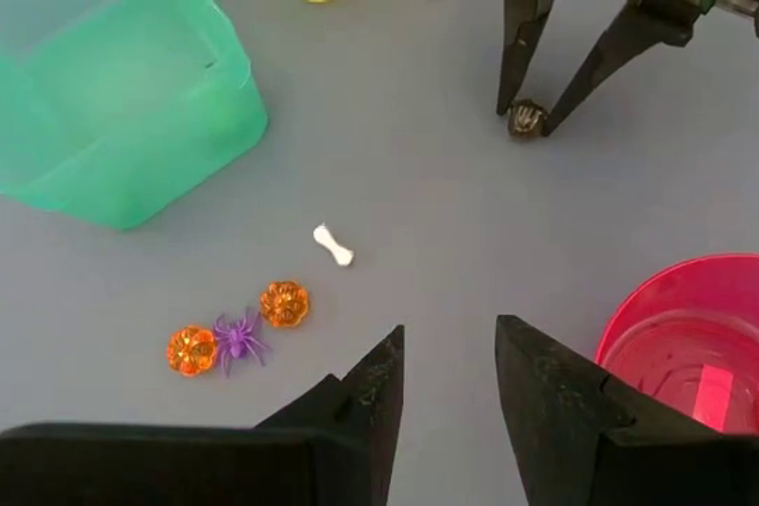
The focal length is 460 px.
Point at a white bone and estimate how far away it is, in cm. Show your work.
Location: (343, 255)
Edge pixels: (316, 228), (351, 263)
Size in the image = √((351 − 316)² + (263 − 228)²) = 49 px
Actual size ≈ 2.7 cm
Depth = focal length × actual size ÷ size in the image = 460 × 2.7 ÷ 49 = 25.3 cm
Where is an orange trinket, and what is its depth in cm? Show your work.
Location: (190, 352)
Edge pixels: (166, 351), (215, 351)
Size in the image = 215 − 166 = 49 px
Actual size ≈ 2.4 cm
Depth = focal length × actual size ÷ size in the image = 460 × 2.4 ÷ 49 = 22.5 cm
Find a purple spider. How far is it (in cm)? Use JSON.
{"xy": [238, 331], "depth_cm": 22.4}
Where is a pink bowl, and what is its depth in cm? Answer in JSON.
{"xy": [721, 339], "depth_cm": 20.1}
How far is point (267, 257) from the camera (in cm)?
23.9
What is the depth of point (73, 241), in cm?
25.4
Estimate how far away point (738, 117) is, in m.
0.24
